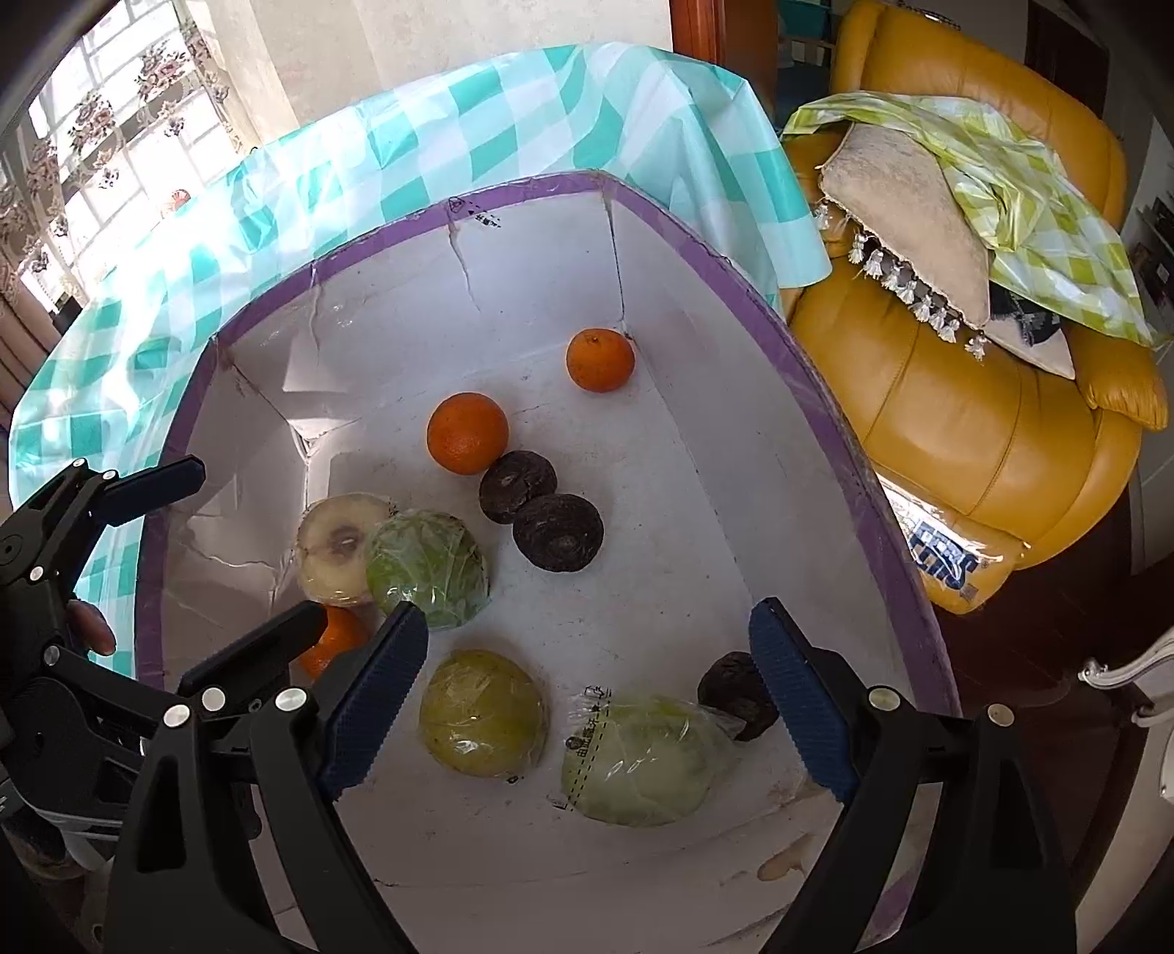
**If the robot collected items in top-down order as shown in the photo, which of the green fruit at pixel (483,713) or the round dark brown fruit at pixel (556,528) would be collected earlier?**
the round dark brown fruit

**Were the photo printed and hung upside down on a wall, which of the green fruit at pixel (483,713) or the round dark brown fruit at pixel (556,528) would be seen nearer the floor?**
the round dark brown fruit

